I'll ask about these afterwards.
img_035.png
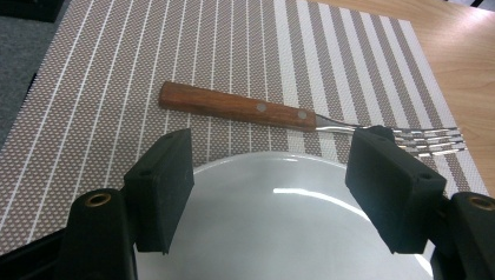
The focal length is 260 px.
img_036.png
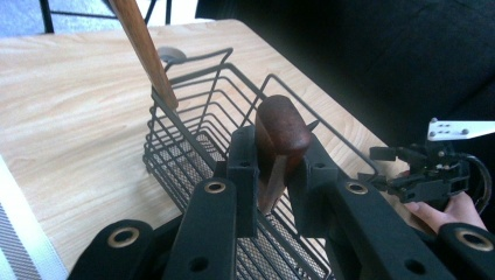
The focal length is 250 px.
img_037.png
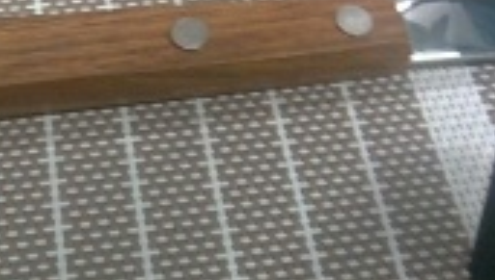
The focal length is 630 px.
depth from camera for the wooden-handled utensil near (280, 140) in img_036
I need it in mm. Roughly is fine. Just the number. 77
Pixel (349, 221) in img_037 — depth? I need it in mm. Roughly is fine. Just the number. 104
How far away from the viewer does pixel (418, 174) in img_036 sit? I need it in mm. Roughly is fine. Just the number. 341
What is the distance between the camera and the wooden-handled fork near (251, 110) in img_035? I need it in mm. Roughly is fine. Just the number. 159
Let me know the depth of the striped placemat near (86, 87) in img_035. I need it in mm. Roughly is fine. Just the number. 152
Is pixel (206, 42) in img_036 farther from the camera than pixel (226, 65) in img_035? Yes.
